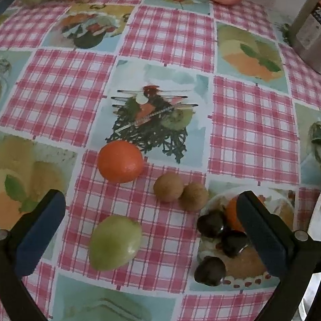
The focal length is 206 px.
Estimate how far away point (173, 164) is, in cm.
19.6
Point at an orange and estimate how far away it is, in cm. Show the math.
Position in the image: (120, 161)
Edge pixels: (99, 172), (140, 152)
Apparent size = sqrt((140 - 99)^2 + (172 - 152)^2) = 46 px
True size: about 3.8 cm
Depth = focal length * true size / apparent size = 206 * 3.8 / 46 = 17.0 cm
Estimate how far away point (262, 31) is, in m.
0.29
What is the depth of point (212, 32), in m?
0.27
